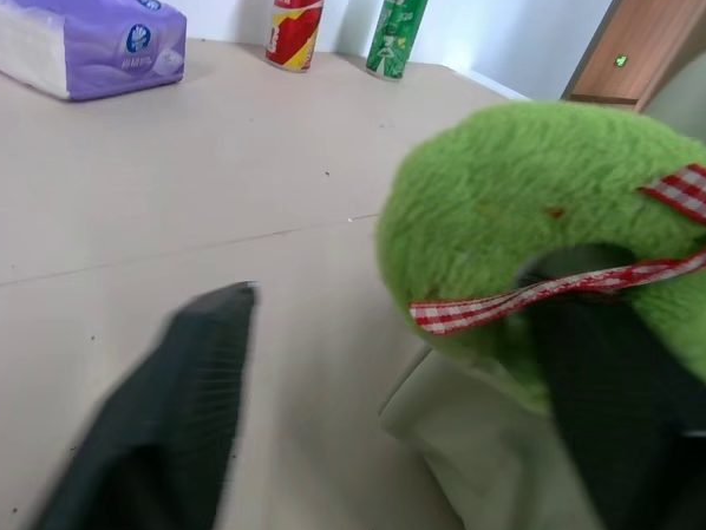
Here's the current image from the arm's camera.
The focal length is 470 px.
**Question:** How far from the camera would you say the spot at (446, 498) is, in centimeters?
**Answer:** Looking through the camera, the spot at (446, 498) is about 16.0 cm away.

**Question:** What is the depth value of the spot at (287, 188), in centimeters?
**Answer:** The distance between the lens and the spot at (287, 188) is 32.0 cm.

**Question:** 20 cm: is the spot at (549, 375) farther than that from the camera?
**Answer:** nope

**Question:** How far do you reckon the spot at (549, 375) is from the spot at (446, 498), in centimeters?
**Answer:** From the spot at (549, 375) to the spot at (446, 498) it is 9.7 cm.

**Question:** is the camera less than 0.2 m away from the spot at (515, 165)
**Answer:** yep

